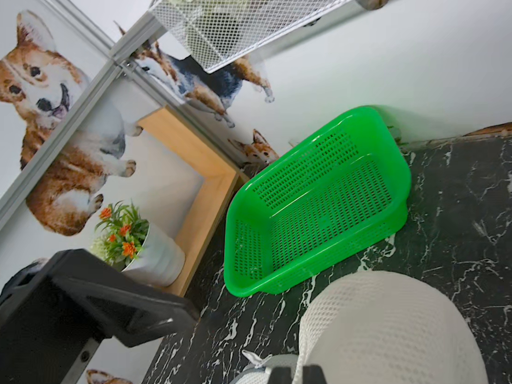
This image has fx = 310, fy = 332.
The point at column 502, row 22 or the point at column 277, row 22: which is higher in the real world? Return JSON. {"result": "point at column 277, row 22"}
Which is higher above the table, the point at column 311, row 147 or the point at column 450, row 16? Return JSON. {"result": "point at column 450, row 16"}
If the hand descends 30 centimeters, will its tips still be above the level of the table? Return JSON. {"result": true}
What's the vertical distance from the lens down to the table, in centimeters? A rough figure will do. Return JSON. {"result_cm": 46}
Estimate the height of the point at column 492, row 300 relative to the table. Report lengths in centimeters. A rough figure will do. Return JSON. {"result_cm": 0}
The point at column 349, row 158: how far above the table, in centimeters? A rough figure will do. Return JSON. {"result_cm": 2}
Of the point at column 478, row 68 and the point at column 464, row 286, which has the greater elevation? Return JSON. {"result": "point at column 478, row 68"}
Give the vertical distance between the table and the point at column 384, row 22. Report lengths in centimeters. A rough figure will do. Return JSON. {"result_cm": 23}
